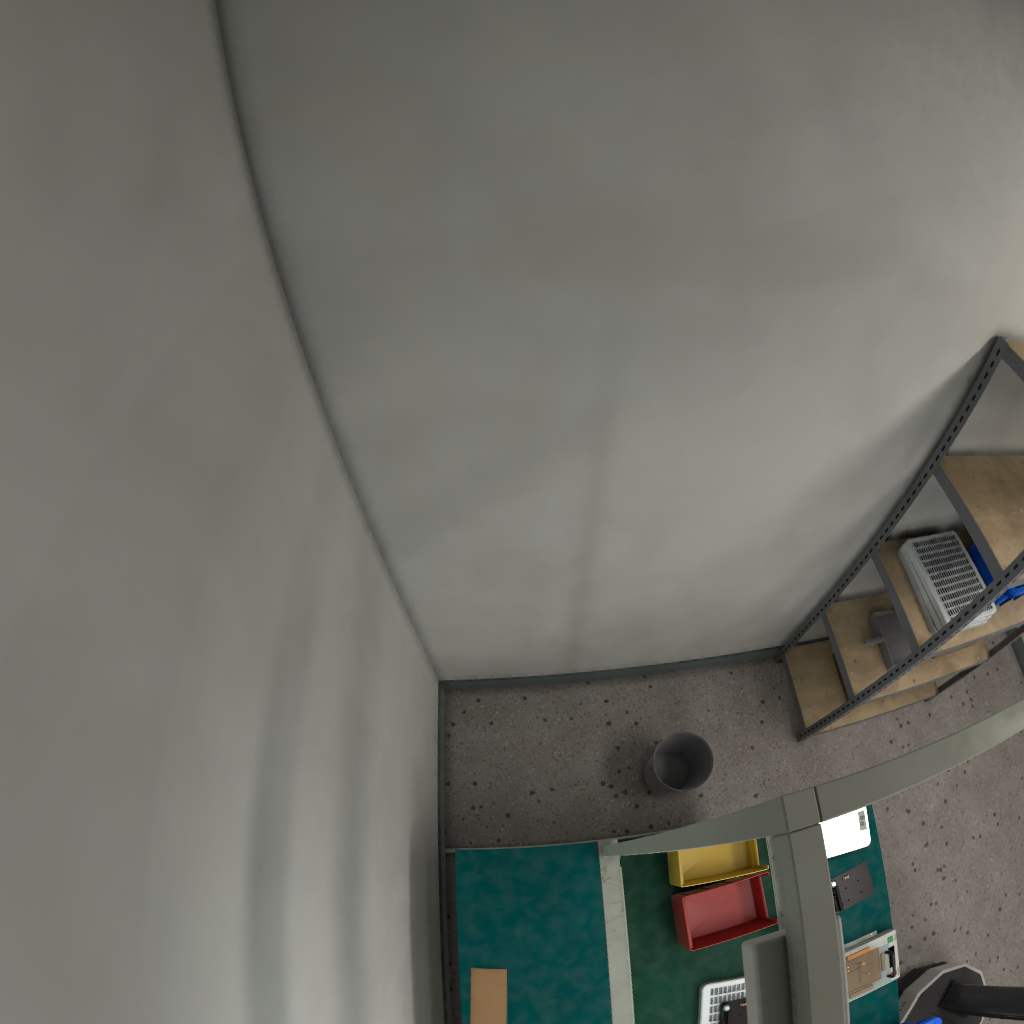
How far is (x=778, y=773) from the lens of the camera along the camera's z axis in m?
1.791

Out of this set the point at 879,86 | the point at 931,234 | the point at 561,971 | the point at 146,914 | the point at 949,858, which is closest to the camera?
the point at 146,914

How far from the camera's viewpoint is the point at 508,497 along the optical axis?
1184 mm

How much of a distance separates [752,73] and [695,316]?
1.483 ft

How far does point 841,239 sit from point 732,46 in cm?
40.2

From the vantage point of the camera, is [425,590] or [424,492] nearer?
[424,492]

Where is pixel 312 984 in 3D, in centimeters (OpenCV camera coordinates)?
(-31.8, 75.4, 50.1)

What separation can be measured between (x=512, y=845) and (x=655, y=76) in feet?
7.540

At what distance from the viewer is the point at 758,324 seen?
831 millimetres

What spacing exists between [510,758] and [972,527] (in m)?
1.882

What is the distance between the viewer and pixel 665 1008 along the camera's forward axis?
77.8cm

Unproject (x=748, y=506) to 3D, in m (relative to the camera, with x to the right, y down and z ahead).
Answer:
(0.640, -0.015, 1.257)

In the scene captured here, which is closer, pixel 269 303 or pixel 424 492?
pixel 269 303

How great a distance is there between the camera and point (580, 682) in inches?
84.83

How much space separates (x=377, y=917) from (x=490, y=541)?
998 mm

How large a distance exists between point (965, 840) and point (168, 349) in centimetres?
329.9

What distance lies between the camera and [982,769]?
5.101 feet

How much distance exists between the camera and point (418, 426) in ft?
3.282

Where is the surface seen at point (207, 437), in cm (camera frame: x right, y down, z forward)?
(-37.2, -9.1, 53.1)

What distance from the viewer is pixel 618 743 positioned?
77.23 inches

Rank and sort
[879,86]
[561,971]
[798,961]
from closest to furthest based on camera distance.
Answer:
[798,961]
[879,86]
[561,971]

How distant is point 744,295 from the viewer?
78.4 cm

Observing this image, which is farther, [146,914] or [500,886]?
[500,886]
